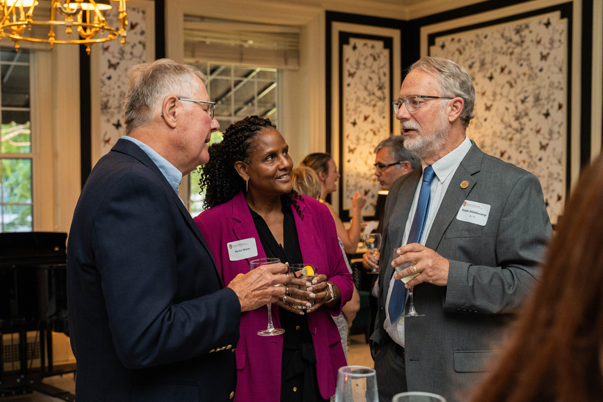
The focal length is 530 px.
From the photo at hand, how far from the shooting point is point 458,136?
70.8 inches

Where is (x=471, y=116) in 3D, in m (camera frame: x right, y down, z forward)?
(0.61, -0.30, 1.88)

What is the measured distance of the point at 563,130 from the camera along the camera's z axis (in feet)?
17.0

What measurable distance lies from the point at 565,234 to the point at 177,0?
5.44 meters

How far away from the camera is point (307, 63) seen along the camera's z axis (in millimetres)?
6051

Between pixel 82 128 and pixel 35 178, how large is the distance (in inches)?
25.6

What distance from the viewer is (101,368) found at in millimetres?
1278

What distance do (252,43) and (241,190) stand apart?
4128 mm

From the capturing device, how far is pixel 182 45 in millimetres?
5309

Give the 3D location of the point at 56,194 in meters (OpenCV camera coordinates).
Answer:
(-2.30, -0.06, 4.97)

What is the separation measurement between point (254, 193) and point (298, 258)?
0.31 m

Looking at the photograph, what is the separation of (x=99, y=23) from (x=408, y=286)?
2463 millimetres

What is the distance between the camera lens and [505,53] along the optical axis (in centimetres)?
562

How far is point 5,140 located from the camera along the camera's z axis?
4.91m

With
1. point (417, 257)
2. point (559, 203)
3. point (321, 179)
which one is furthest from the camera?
point (559, 203)

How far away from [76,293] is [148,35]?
439 centimetres

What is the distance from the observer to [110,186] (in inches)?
47.3

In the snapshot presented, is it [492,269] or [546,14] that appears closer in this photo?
[492,269]

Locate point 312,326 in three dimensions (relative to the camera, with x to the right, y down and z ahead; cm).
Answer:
(4, 46, 192)

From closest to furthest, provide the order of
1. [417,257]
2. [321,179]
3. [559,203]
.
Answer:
[417,257] → [321,179] → [559,203]

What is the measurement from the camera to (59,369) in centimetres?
439

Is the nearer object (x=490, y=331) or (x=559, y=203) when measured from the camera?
(x=490, y=331)

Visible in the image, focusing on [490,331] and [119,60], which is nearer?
[490,331]
